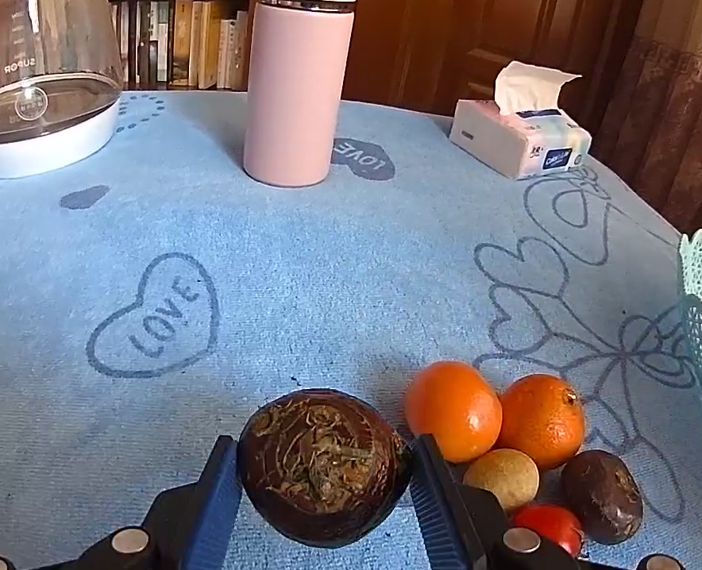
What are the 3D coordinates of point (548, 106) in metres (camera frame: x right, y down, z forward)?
(0.207, -0.188, 0.459)

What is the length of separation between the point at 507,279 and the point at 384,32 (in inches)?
40.72

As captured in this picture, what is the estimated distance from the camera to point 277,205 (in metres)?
0.308

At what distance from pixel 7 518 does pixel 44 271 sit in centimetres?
13.6

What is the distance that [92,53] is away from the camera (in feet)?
1.005

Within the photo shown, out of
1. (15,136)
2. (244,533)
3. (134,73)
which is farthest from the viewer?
(134,73)

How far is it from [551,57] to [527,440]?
121.3 centimetres

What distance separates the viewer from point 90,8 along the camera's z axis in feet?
0.955

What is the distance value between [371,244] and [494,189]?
15.9 cm

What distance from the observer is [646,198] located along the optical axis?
2.838ft

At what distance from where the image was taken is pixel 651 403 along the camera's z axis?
0.225 m

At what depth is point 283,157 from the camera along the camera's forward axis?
0.325 meters

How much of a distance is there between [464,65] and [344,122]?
0.846m

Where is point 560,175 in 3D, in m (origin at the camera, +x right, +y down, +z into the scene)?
(0.214, -0.114, 0.461)

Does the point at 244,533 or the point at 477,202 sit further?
the point at 477,202

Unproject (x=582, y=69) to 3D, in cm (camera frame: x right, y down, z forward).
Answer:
(60.8, -57.3, 109.2)

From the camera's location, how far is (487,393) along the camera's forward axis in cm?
17.4

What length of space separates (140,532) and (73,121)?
0.325 m

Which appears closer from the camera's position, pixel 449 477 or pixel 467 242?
pixel 449 477

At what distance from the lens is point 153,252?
245 mm

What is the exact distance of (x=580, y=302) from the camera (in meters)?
0.285

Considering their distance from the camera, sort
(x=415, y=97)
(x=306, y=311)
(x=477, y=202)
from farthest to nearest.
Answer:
1. (x=415, y=97)
2. (x=477, y=202)
3. (x=306, y=311)

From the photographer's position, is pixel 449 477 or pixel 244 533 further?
pixel 244 533
